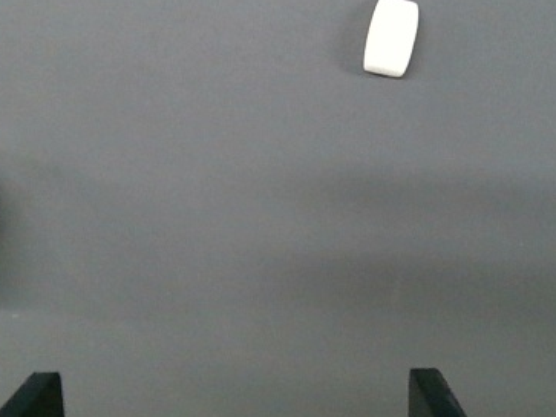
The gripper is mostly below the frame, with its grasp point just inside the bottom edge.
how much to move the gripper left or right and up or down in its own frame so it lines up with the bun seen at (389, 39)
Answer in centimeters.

right 10.3 centimeters and up 15.2 centimeters

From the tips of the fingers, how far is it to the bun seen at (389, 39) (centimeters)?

38.2 centimeters

